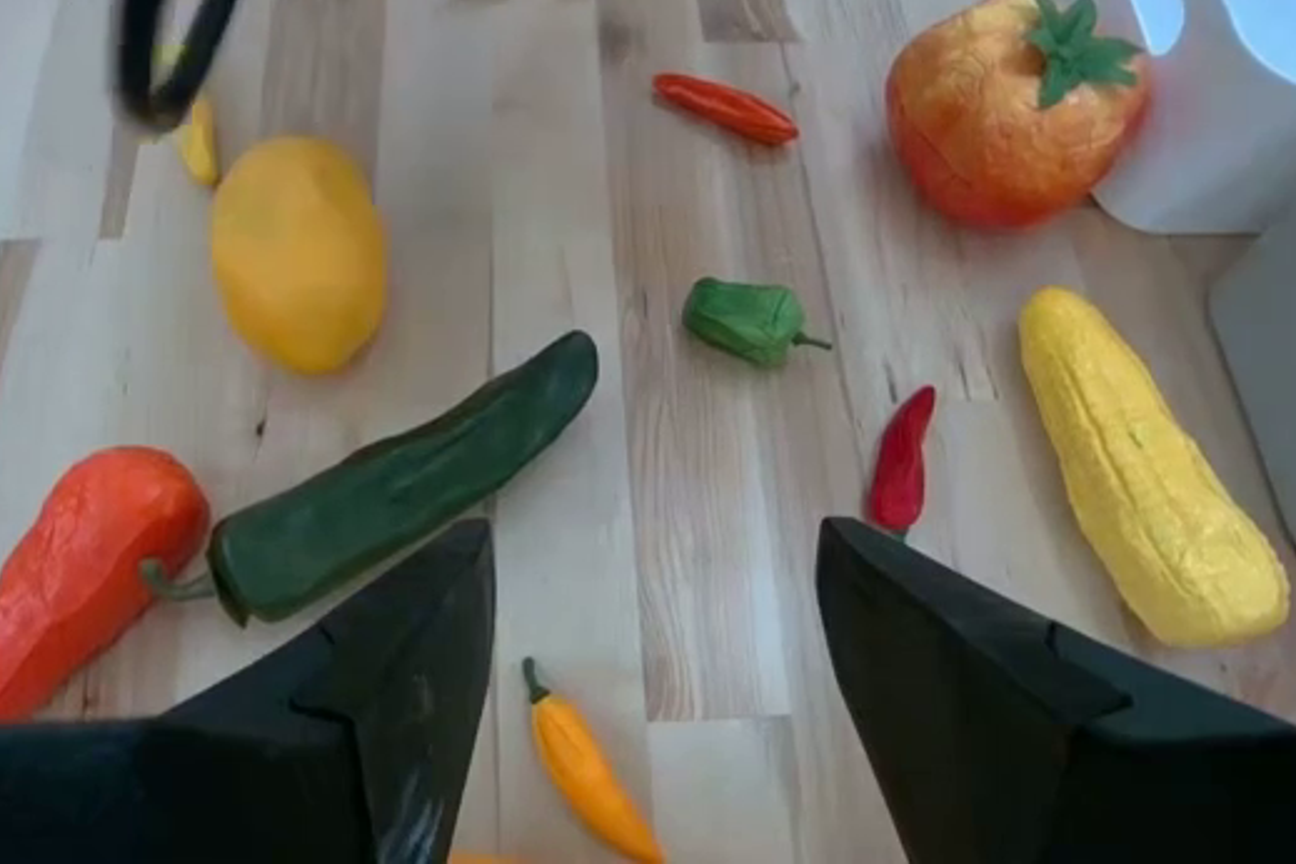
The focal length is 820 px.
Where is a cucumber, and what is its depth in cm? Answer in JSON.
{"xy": [400, 488], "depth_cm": 23.1}
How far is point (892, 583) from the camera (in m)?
0.085
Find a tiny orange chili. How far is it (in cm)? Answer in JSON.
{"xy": [590, 770], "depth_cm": 22.2}
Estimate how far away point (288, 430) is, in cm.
26.7
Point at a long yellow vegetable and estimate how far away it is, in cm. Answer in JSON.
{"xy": [1147, 468], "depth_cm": 23.7}
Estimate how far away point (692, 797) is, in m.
0.232
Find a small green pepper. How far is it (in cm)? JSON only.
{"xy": [745, 320], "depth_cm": 26.4}
